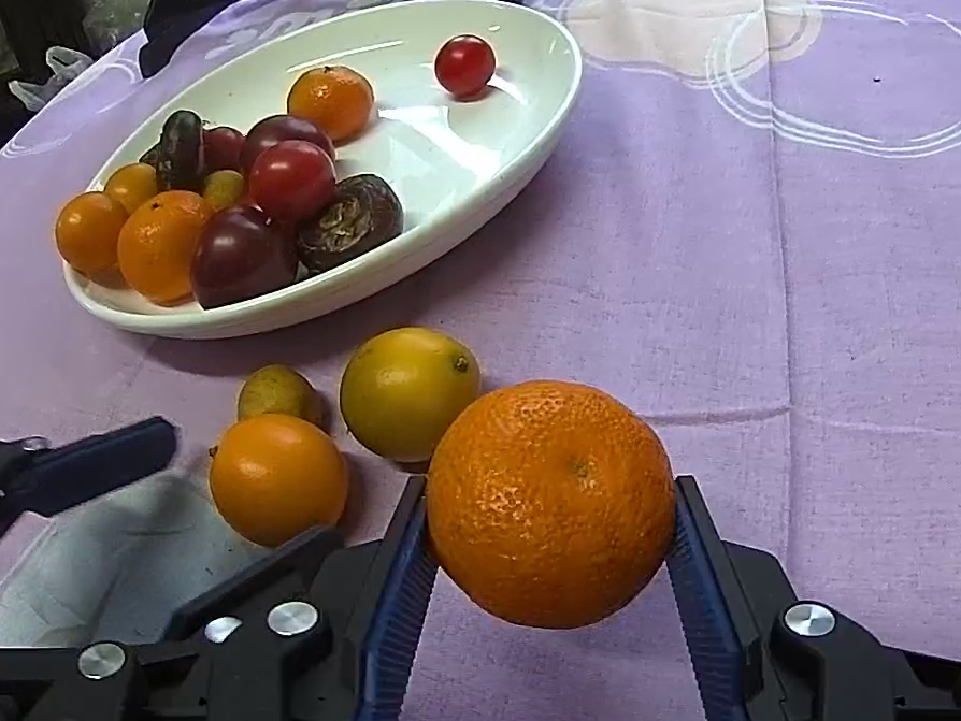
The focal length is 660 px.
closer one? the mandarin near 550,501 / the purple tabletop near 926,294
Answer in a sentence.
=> The mandarin near 550,501 and the purple tabletop near 926,294 differ in depth, and the closer of them is the mandarin.
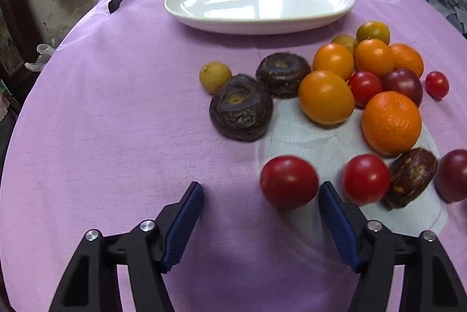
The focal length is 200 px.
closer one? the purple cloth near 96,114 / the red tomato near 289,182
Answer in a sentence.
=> The purple cloth near 96,114 and the red tomato near 289,182 differ in depth, and the closer of them is the red tomato.
